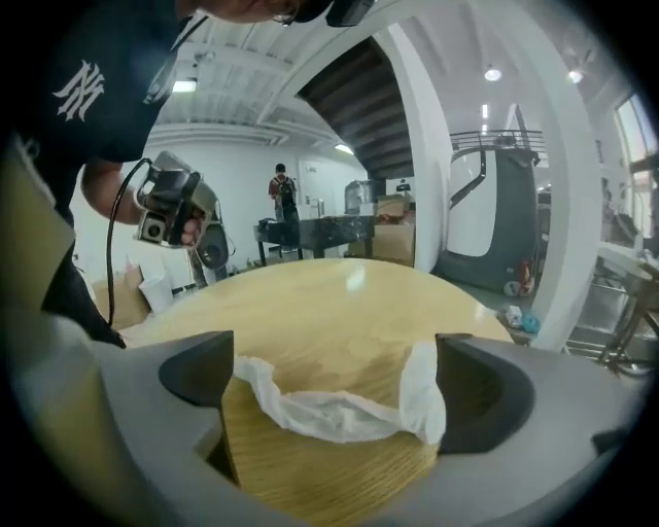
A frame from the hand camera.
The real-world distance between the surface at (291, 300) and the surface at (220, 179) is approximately 302.0 cm.
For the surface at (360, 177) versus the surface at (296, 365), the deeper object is the surface at (360, 177).
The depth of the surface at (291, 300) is 26.9 cm.
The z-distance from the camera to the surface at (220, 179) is 219.1 cm.
